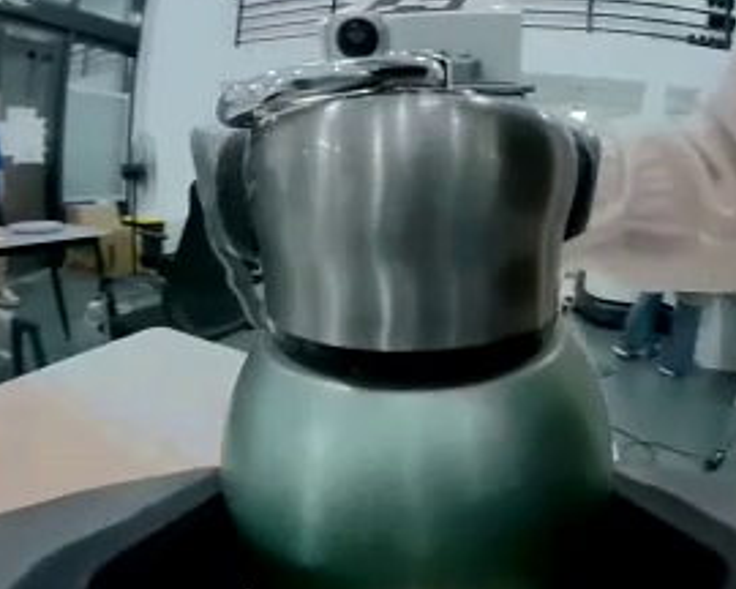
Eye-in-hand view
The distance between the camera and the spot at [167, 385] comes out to 50 centimeters.
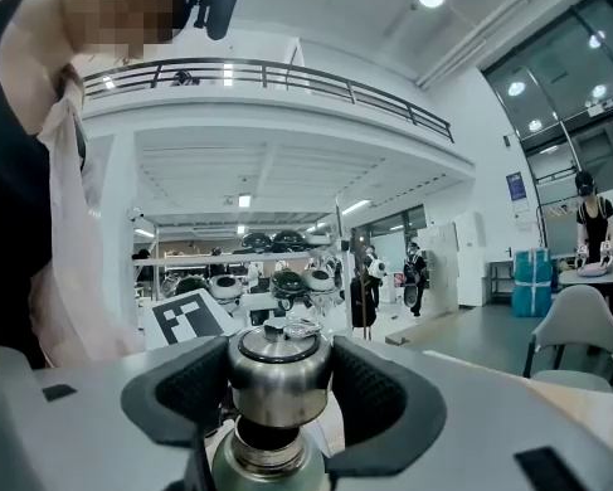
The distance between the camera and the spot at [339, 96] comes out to 238 centimeters.
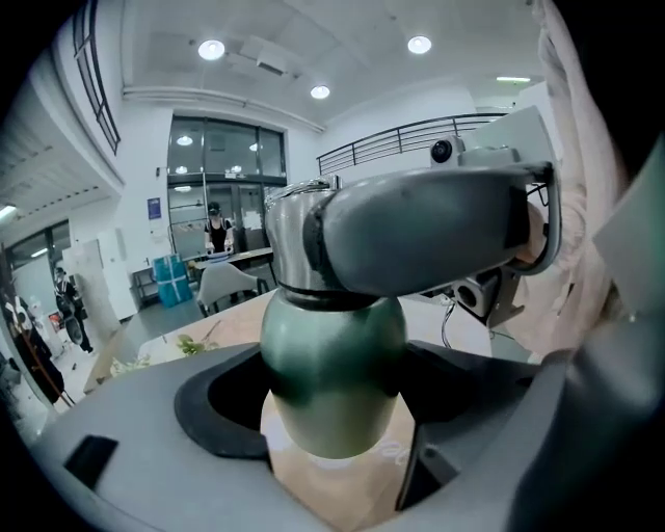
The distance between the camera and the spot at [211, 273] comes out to 105 centimeters.
